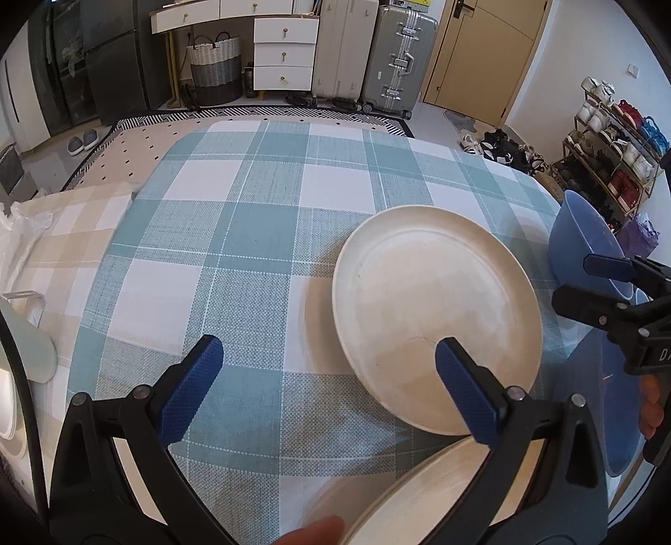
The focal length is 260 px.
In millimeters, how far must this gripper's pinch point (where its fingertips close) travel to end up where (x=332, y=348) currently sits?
83

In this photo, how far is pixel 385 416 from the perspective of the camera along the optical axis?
0.581 feet

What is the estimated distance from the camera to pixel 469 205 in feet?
1.133

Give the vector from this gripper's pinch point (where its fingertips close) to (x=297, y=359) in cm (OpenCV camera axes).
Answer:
(-2.4, 4.3, 6.6)

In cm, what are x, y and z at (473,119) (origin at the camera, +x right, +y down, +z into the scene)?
(163.2, -160.4, 222.1)

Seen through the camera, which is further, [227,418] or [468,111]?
[468,111]

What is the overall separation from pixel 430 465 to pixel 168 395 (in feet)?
0.570

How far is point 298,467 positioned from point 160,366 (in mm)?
138

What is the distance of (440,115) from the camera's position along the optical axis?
2022 mm

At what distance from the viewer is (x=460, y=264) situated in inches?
10.28

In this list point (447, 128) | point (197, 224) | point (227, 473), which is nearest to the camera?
point (227, 473)

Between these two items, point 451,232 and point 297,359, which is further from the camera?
point 451,232

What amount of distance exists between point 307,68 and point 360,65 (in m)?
0.374

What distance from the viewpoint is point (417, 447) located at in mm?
163

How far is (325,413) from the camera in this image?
0.572 feet

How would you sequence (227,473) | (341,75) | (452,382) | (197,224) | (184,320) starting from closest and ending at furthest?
(452,382), (227,473), (184,320), (197,224), (341,75)

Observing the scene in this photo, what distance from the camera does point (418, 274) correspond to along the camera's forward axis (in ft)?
0.820

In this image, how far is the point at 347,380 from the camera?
19.1 centimetres

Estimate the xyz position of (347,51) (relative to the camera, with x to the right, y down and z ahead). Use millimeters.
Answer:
(131, -1424, 1303)

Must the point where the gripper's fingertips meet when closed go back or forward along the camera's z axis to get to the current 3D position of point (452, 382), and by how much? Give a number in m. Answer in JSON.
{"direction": "back", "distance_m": 0.041}

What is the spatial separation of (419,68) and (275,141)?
1.724 m

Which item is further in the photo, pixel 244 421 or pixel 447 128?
pixel 447 128

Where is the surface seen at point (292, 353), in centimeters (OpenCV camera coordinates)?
(-2.8, 7.4, 19.9)

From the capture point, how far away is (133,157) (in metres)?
1.168

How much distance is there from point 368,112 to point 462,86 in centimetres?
127.8

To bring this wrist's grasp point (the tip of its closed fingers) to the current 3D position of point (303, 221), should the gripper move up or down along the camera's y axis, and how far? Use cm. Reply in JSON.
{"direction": "up", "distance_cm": 7.9}

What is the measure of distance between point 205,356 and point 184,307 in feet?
0.458
